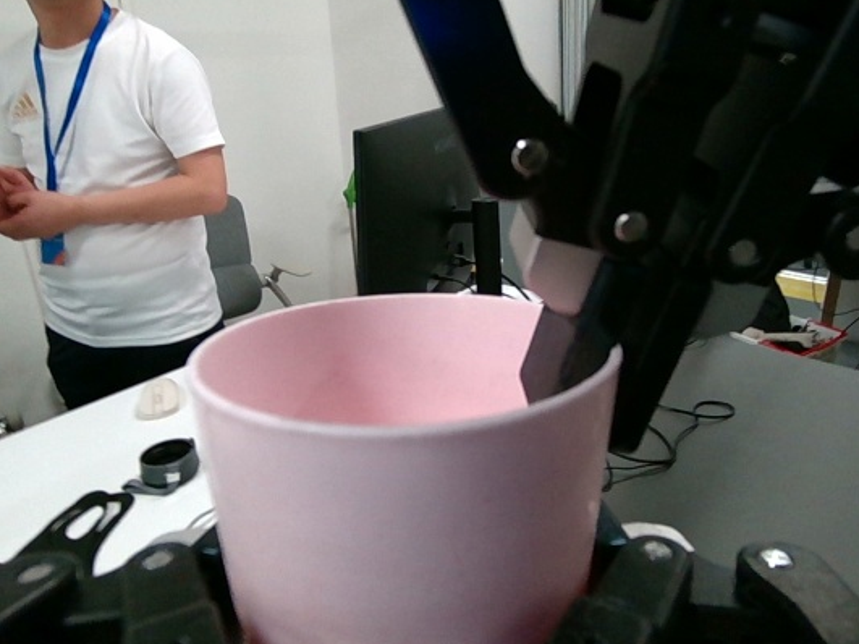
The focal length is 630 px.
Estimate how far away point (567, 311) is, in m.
0.119
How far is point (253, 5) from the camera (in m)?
2.284
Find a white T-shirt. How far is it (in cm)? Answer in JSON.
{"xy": [135, 283], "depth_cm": 116.0}
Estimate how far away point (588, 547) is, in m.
0.110
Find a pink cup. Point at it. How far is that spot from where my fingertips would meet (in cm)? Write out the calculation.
Where the fingertips would meet: at (430, 510), depth ≈ 16.4 cm
Pink cup: at (408, 510), depth ≈ 8.8 cm
Ahead = object depth - fingertip depth = 8.8 - 16.4 = -7.6 cm
Right of the fingertips ≈ 0.2 cm
Down from the fingertips ≈ -2.9 cm
Straight-line distance = √(ahead² + right² + down²) = √((-7.6)² + 0.2² + (-2.9)²) = 8.1 cm
